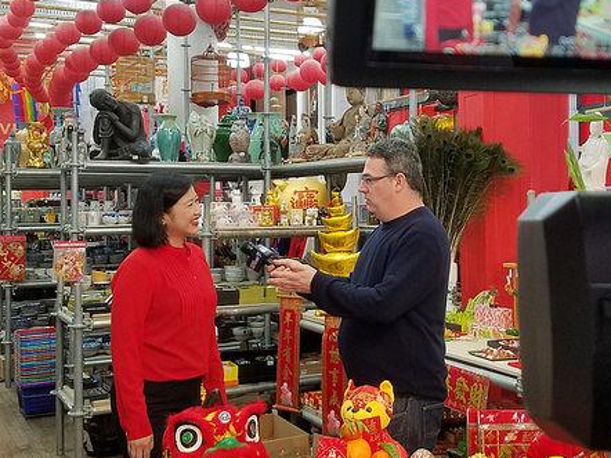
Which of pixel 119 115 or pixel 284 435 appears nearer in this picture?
pixel 284 435

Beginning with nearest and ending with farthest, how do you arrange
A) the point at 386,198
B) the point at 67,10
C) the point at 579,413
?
1. the point at 579,413
2. the point at 386,198
3. the point at 67,10

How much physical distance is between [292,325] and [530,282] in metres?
3.82

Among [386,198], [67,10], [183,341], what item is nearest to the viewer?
[386,198]

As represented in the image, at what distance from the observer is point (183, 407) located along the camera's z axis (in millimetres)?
2907

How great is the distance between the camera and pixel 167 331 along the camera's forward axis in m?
2.82

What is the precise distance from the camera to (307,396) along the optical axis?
14.0 ft

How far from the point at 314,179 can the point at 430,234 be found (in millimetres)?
2775

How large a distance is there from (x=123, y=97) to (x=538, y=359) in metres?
8.53

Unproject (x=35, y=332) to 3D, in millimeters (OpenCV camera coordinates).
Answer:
(-1890, 719, 6219)

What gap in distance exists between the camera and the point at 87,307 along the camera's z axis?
4.98m

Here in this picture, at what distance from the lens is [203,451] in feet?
7.36

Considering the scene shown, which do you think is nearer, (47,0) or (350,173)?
(350,173)

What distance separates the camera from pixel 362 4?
1.43 ft

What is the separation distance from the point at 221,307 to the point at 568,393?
14.8ft

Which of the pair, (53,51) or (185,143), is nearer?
(185,143)

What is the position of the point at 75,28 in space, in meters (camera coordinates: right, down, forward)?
(-2.18, -1.91, 8.09)

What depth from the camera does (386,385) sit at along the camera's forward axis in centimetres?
214

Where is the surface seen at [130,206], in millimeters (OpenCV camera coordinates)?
(-1378, -186, 6839)

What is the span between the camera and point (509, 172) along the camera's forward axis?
3.42m

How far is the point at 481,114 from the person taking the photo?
361cm

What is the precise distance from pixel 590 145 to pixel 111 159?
3.34 meters

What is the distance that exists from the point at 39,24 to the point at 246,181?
9.04m
